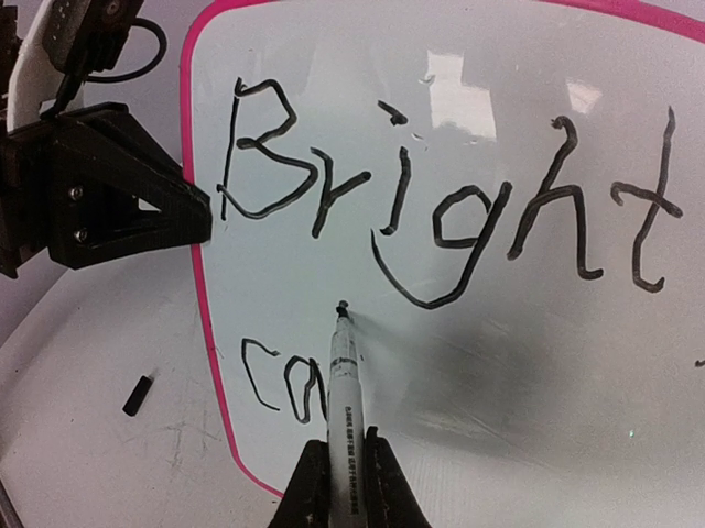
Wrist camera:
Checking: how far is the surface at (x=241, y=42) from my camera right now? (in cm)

11.3 cm.

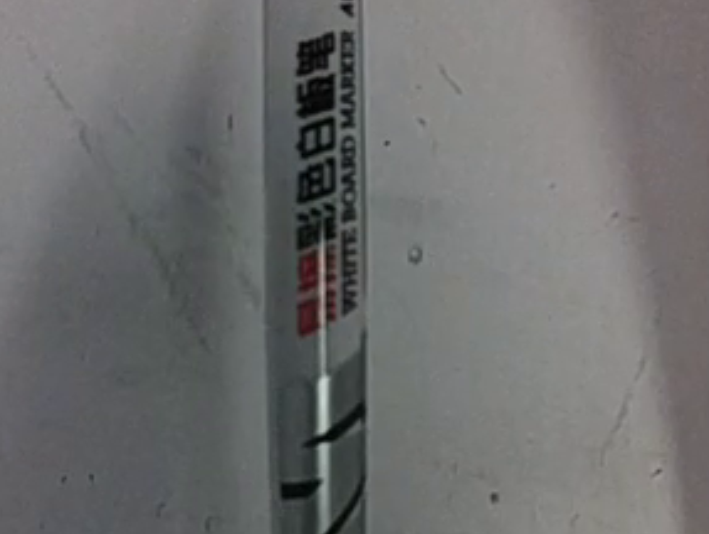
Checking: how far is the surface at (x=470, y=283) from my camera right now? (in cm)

22.0 cm.

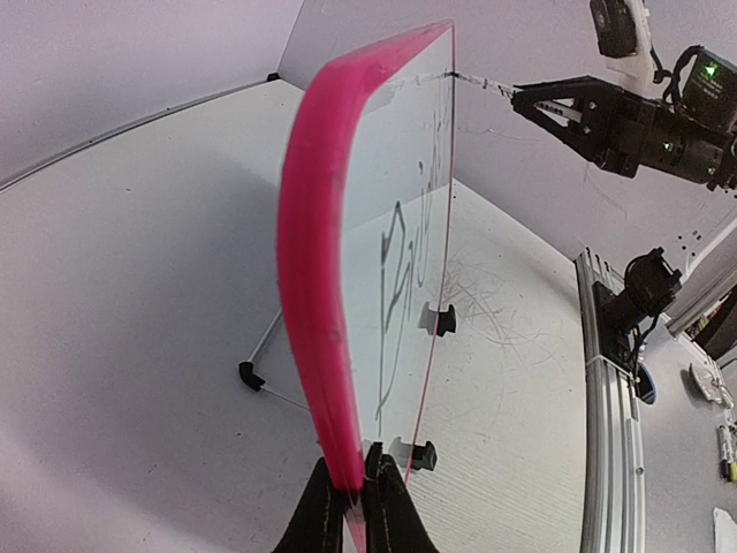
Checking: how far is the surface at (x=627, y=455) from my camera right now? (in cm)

37.5 cm.

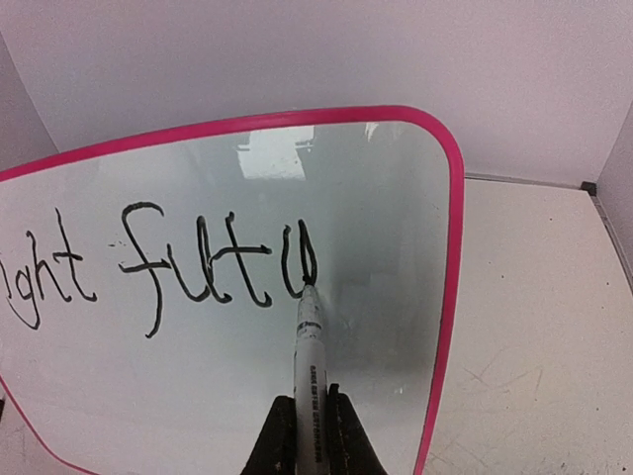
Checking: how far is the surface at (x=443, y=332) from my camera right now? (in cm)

13.6 cm.

